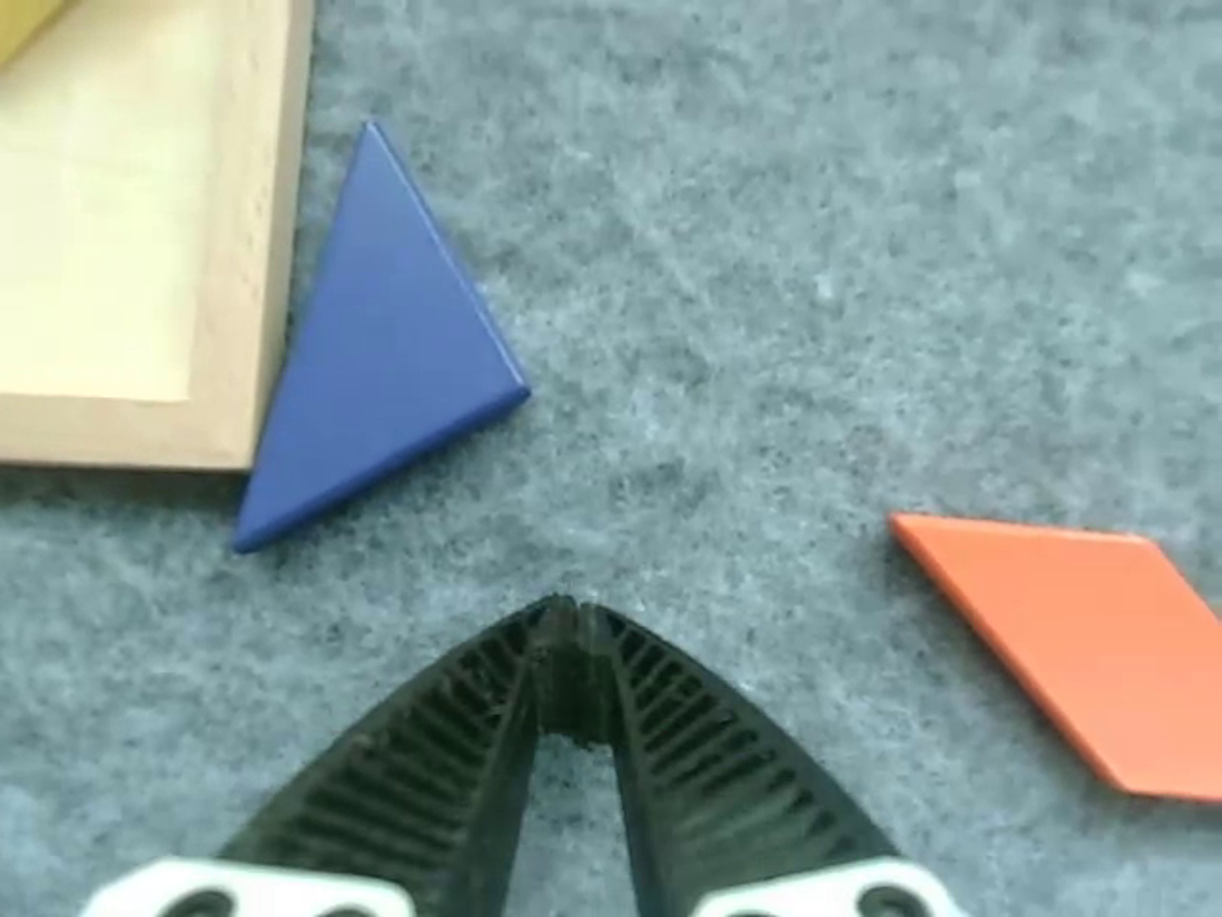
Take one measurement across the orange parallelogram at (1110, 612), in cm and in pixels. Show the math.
True size ≈ 2.7 cm
Edge pixels: (1021, 688), (1170, 562)
Size in pixels = √((1170 − 1021)² + (688 − 562)²) = 195 px
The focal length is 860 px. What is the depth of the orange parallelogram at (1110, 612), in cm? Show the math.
Distance from the camera = focal length × true size ÷ size in pixels = 860 × 2.7 ÷ 195 = 11.9 cm
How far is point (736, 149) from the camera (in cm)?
13.7
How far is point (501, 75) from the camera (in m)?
0.14
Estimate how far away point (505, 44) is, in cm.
13.8
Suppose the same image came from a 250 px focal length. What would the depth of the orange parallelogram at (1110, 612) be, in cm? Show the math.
Distance from the camera = focal length × true size ÷ size in pixels = 250 × 2.7 ÷ 195 = 3.5 cm
